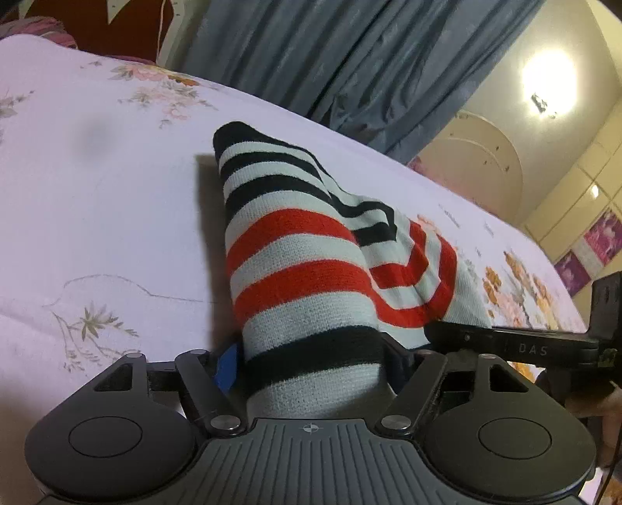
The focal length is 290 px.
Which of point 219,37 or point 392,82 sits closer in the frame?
point 219,37

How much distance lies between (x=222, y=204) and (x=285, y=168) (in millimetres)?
63

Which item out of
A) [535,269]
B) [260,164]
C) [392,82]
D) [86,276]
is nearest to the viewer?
[86,276]

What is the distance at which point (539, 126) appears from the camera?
61.45 inches

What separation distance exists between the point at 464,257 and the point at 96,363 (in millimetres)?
434

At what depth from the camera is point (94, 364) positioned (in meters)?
0.089

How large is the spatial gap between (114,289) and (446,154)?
80.09 inches

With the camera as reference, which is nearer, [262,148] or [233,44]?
[262,148]

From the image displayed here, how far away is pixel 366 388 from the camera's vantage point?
0.346 feet

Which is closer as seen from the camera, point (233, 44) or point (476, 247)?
point (476, 247)

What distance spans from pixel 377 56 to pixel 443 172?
986 mm

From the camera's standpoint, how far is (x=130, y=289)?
4.68 inches

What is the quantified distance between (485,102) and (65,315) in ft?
7.055

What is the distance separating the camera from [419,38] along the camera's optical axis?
104.8cm

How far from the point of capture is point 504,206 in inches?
84.10

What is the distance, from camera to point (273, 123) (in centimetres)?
34.8

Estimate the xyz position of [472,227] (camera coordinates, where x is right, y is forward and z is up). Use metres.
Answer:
(0.340, 0.542, 0.089)

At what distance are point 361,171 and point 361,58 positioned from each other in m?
1.191

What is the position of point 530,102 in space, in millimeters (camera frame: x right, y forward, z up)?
(1623, 1408, 1240)

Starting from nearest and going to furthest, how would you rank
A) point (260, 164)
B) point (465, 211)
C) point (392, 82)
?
point (260, 164) → point (465, 211) → point (392, 82)

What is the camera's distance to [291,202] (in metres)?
0.141

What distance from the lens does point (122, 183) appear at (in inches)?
6.13

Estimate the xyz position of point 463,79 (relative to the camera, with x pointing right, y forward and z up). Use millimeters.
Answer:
(855, 1198, 1066)
